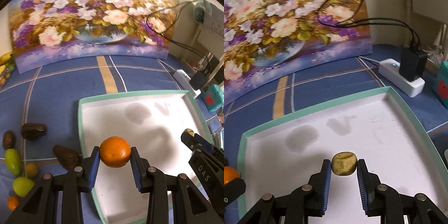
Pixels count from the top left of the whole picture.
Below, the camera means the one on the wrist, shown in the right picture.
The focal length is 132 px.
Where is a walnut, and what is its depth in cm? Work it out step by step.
Pixel: (344, 163)
Endpoints: (344, 151), (344, 176)
Span in pixels = 176 - 151 = 25 px
True span: about 2.3 cm
Depth = focal length * true span / span in pixels = 132 * 2.3 / 25 = 12.1 cm
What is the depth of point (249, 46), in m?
0.238
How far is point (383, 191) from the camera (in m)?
0.072
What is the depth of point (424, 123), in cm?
20.0
